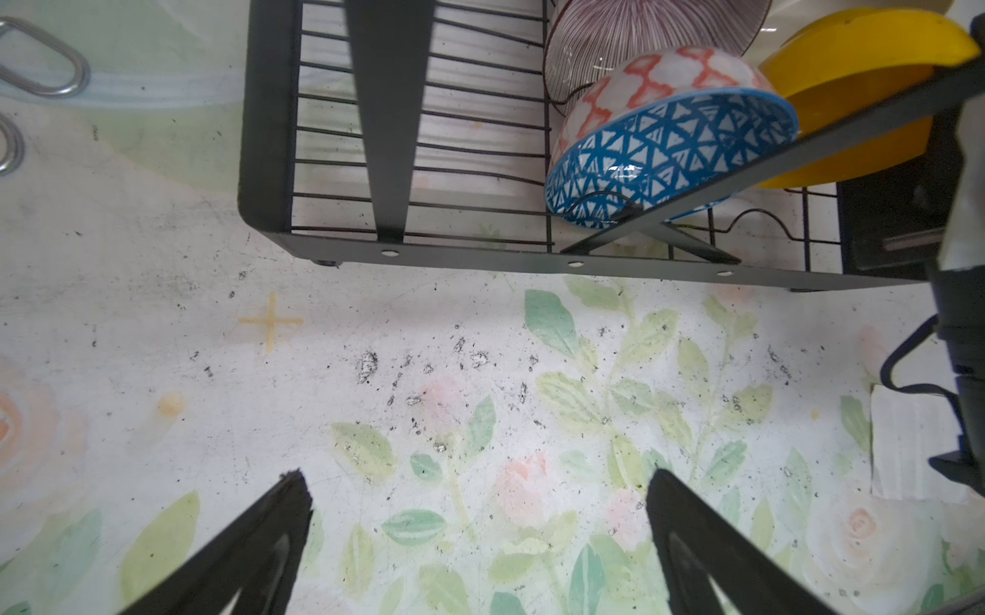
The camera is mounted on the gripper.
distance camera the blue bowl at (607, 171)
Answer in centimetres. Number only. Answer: 19.7
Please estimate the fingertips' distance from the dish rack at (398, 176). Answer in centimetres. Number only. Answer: 9.3
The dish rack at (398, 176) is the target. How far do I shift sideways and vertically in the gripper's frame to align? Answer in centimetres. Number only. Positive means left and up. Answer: 2.6, 7.0
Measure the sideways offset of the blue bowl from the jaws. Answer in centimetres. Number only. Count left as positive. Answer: -7.4
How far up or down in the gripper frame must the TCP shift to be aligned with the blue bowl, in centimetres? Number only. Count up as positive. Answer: 5.9
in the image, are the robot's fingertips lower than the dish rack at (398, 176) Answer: yes
